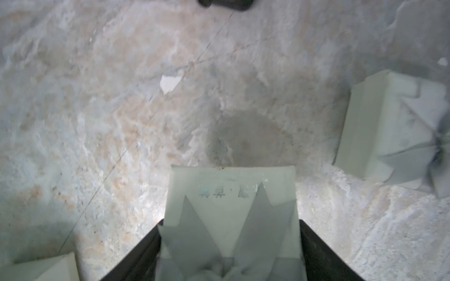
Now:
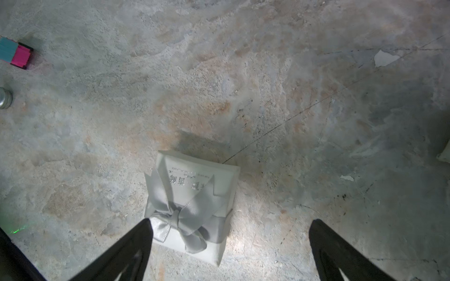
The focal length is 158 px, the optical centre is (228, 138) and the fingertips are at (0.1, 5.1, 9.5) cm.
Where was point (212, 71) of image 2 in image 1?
[4, 157]
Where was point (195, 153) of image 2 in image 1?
[27, 253]
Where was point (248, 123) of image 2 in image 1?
[68, 198]
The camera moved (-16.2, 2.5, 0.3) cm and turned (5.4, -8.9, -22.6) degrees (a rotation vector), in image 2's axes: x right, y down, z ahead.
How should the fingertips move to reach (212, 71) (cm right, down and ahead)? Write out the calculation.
In image 1: (4, 157)
Lens distortion: small
Corrected for the turn = (4, 157) rotated by (-5.4, 8.9, 22.6) degrees = (71, 99)
Shift in x = 71 - 212 = -141 px
Pixels from centre = 71 - 228 = -157 px
Depth = (focal length · move right - pixels from centre · move ahead) / shift = (158 · (-16.2) - (-157) · 0.3) / (-141) = (-2559.6 - (-47.1)) / (-141) = -2512.5 / (-141) = 17.8 cm
Right of the camera ≈ -1.8 cm
Down from the camera ≈ -7.1 cm
Offset = (right, down, depth) - fingertips = (-1.8, -7.1, 17.8) - (0.1, 5.1, 9.5) = (-1.9, -12.2, 8.3) cm
If I closed now, would that point be between the fingertips? no
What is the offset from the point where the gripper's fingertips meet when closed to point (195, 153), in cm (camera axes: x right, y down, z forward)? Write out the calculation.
In image 1: (27, 253)
Lens distortion: small
Corrected for the turn = (27, 253) rotated by (-5.4, 8.9, 22.6) degrees = (49, 181)
Shift in x = 49 - 195 = -146 px
Pixels from centre = 49 - 228 = -179 px
Depth = (focal length · move right - pixels from centre · move ahead) / shift = (158 · (-16.2) - (-179) · 0.3) / (-146) = (-2559.6 - (-53.7)) / (-146) = -2505.9 / (-146) = 17.2 cm
Right of the camera ≈ -3.7 cm
Down from the camera ≈ 1.5 cm
Offset = (right, down, depth) - fingertips = (-3.7, 1.5, 17.2) - (0.1, 5.1, 9.5) = (-3.8, -3.6, 7.7) cm
If I closed now, would that point be between the fingertips? no
